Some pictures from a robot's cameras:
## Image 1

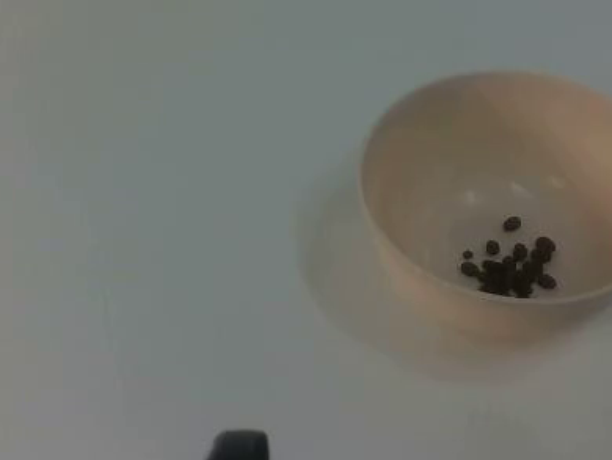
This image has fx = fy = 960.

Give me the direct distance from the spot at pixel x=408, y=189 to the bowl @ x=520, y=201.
65 millimeters.

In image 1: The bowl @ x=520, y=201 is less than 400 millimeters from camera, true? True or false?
False.

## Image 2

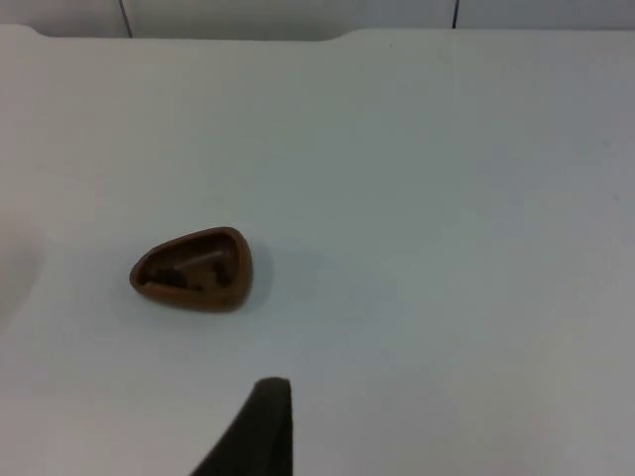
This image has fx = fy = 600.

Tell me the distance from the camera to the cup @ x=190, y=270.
484 millimeters.

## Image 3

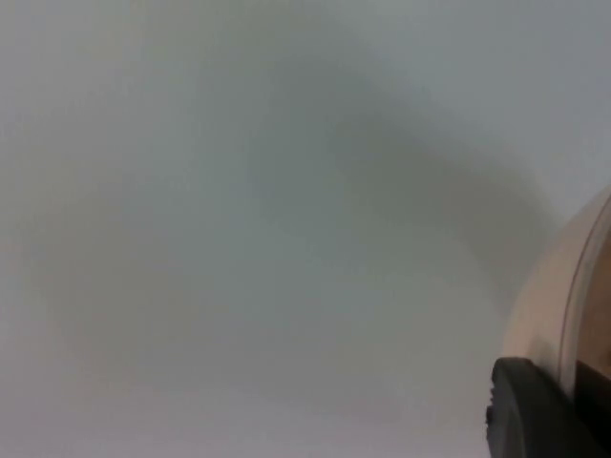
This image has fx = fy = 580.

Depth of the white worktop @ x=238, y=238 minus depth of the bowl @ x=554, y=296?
140 millimeters.

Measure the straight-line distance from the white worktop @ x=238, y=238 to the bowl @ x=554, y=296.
161 millimeters.

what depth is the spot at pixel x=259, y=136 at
263 millimeters.

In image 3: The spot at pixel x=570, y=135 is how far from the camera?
272 millimeters.

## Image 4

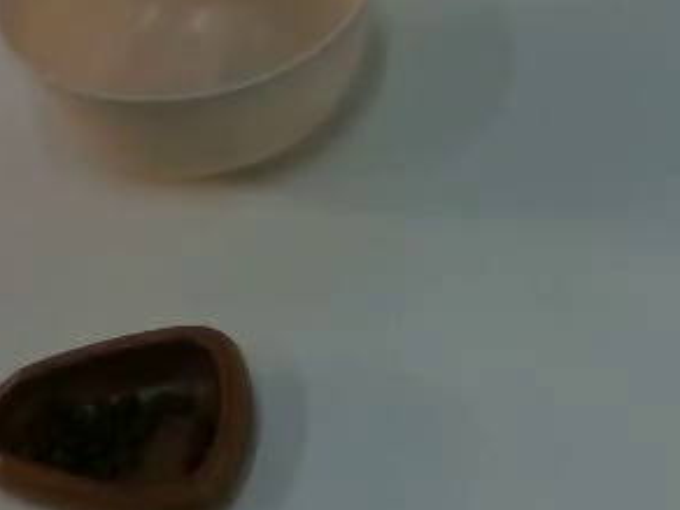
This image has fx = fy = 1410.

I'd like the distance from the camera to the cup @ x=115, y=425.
483 millimeters.

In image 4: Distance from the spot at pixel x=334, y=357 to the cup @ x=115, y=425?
79 millimeters.

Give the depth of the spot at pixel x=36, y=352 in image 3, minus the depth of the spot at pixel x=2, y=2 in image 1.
-398 millimeters.

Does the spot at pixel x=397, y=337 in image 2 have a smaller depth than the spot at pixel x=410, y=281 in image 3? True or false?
False.

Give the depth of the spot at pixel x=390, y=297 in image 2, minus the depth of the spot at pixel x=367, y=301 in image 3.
215 millimeters.

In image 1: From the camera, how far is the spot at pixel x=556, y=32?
612 millimeters.

